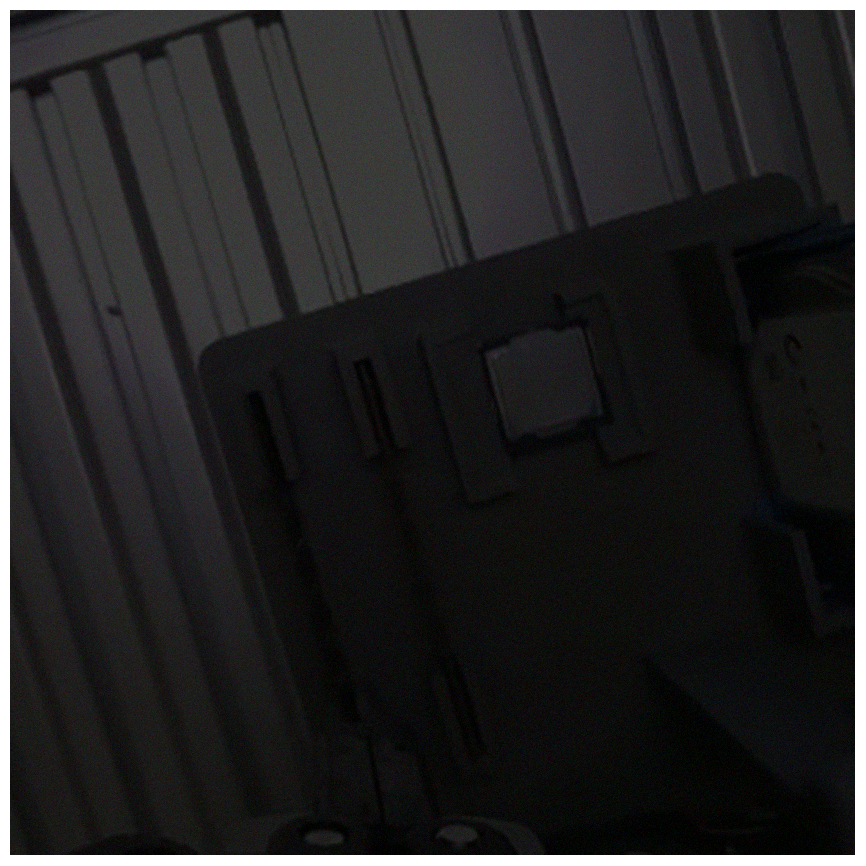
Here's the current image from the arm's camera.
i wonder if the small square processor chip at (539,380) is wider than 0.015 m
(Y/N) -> Y
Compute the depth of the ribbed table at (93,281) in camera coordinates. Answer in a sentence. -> The depth is 0.367 m.
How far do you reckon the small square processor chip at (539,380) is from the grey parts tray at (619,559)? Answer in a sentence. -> I'd say 0.068 m.
